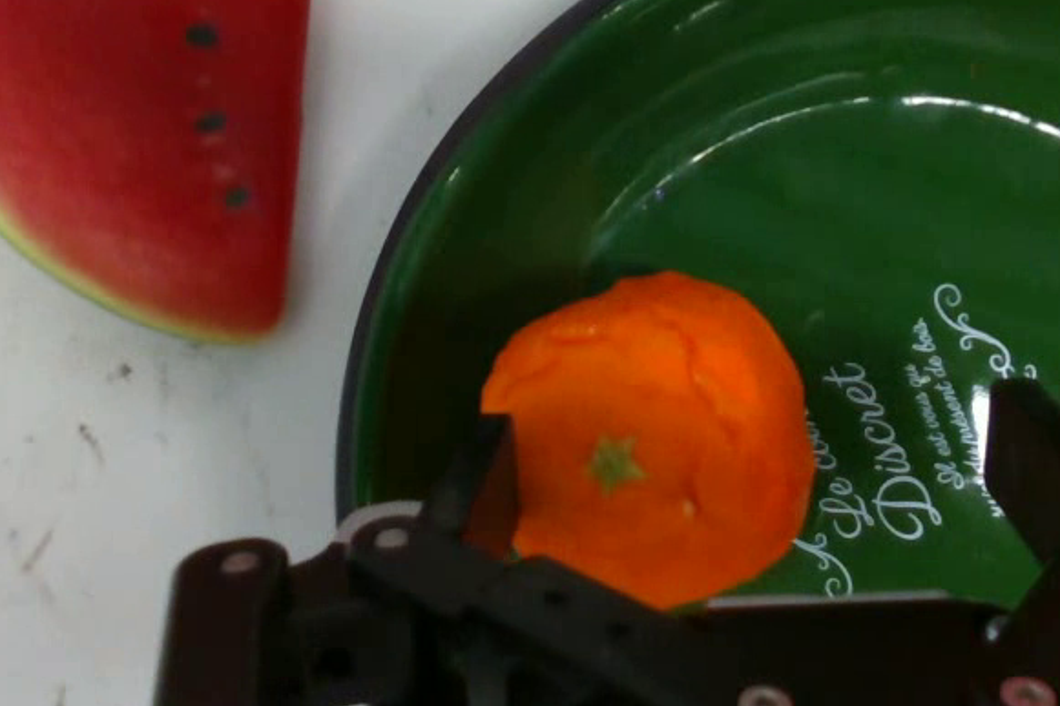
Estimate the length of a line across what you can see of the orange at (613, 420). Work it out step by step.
Actual span ≈ 5.9 cm
Edges: (488, 376), (811, 491)
Apparent span = √((811 - 488)² + (491 - 376)²) = 343 px
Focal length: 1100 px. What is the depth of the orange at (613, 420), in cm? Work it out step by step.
Depth = focal length · actual span / apparent span = 1100 · 5.9 / 343 = 18.9 cm
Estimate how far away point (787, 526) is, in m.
0.185
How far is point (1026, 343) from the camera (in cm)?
22.7
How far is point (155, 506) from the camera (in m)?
0.240
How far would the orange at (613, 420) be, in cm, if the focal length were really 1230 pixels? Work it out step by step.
Depth = focal length · actual span / apparent span = 1230 · 5.9 / 343 = 21.2 cm
